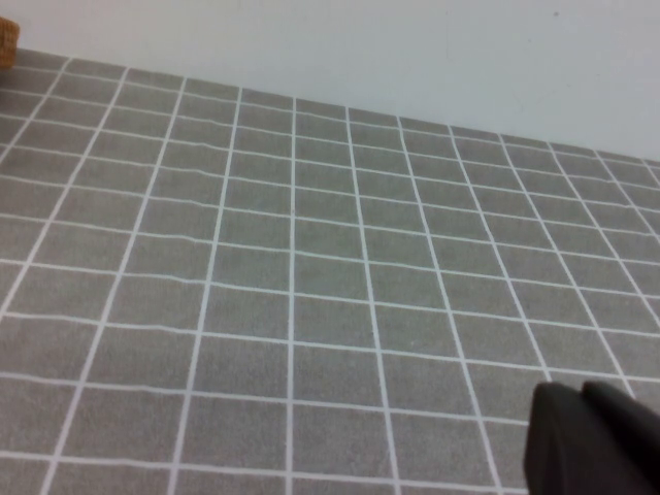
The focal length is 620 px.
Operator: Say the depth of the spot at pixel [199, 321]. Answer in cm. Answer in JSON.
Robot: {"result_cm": 24.1}
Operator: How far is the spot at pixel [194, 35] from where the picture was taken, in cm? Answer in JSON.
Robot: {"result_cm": 36.5}
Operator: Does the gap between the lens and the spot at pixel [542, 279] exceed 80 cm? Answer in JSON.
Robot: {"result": false}
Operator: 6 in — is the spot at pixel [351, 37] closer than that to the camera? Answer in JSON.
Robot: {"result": false}
